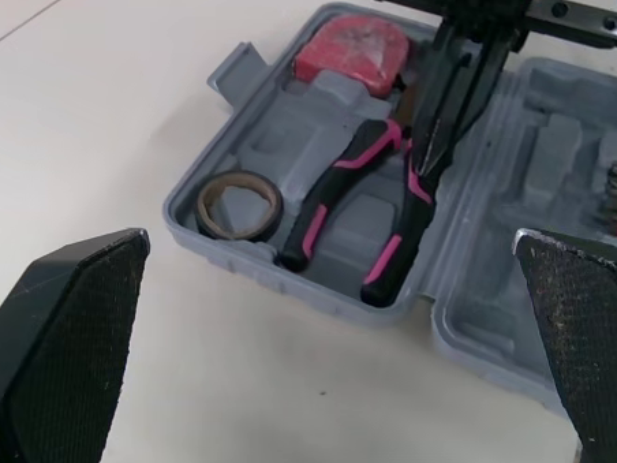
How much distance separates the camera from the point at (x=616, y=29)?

The camera is separated from the point at (x=616, y=29) by 21 cm.

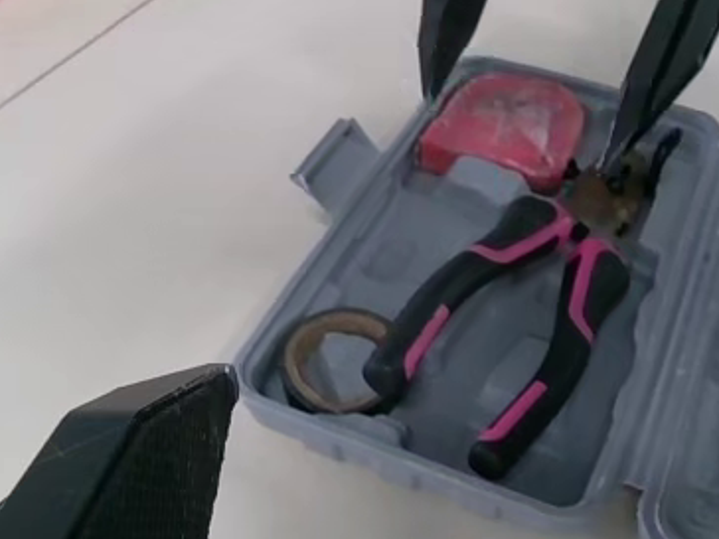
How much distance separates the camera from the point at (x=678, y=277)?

The camera is separated from the point at (x=678, y=277) by 26 cm.

